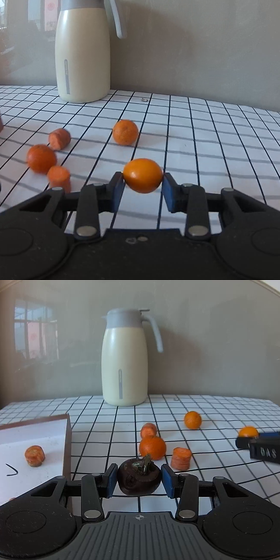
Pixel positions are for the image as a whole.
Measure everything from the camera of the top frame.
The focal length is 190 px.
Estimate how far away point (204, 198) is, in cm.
8.0
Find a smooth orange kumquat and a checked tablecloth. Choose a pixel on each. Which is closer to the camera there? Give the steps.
Smooth orange kumquat: pixel (143, 175), depth: about 13.6 cm
Checked tablecloth: pixel (236, 142), depth: about 32.4 cm
Depths: 13.6 < 32.4
Answer: smooth orange kumquat
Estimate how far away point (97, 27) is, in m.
0.353
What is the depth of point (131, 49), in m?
0.465
